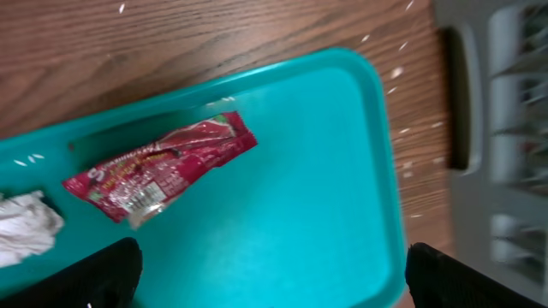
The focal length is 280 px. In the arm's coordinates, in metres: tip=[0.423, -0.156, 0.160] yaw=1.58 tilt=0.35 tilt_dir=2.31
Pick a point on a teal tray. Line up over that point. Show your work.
Teal tray: pixel (278, 235)
Spot straight below the gripper: (228, 158)
Gap right in the image ≈ 0.049 m
Gap up in the image ≈ -0.087 m
Image right, in the arm's axes = (cos(yaw), sin(yaw)) = (cos(1.58), sin(1.58)) = (-0.009, 1.000)
Image up, in the arm's axes = (-sin(yaw), cos(yaw)) = (-1.000, -0.009)
Move = gap right · image right + gap up · image up = 0.049 · (-0.009, 1.000) + (-0.087) · (-1.000, -0.009) = (0.087, 0.050) m
Goal = tip + move = (0.423, -0.156) + (0.087, 0.050) = (0.510, -0.106) m
Length of the move = √(0.087² + 0.050²) = 0.100 m
Lined up to begin with (within 0.02 m)? 0.100 ≥ 0.02, so no
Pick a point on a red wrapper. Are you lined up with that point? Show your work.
Red wrapper: pixel (134, 183)
Spot straight below the gripper: (228, 158)
Gap right in the image ≈ -0.073 m
Gap up in the image ≈ -0.016 m
Image right, in the arm's axes = (cos(yaw), sin(yaw)) = (cos(1.58), sin(1.58)) = (-0.009, 1.000)
Image up, in the arm's axes = (-sin(yaw), cos(yaw)) = (-1.000, -0.009)
Move = gap right · image right + gap up · image up = -0.073 · (-0.009, 1.000) + (-0.016) · (-1.000, -0.009) = (0.017, -0.073) m
Goal = tip + move = (0.423, -0.156) + (0.017, -0.073) = (0.440, -0.229) m
Length of the move = √(0.017² + (-0.073)²) = 0.075 m
Lined up (within 0.02 m)? 0.075 ≥ 0.02, so no
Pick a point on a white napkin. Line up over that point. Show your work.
White napkin: pixel (31, 222)
Spot straight below the gripper: (228, 158)
Gap right in the image ≈ -0.142 m
Gap up in the image ≈ -0.040 m
Image right, in the arm's axes = (cos(yaw), sin(yaw)) = (cos(1.58), sin(1.58)) = (-0.009, 1.000)
Image up, in the arm's axes = (-sin(yaw), cos(yaw)) = (-1.000, -0.009)
Move = gap right · image right + gap up · image up = -0.142 · (-0.009, 1.000) + (-0.040) · (-1.000, -0.009) = (0.041, -0.142) m
Goal = tip + move = (0.423, -0.156) + (0.041, -0.142) = (0.464, -0.298) m
Length of the move = √(0.041² + (-0.142)²) = 0.148 m
Lined up to begin with (within 0.02 m)? 0.148 ≥ 0.02, so no
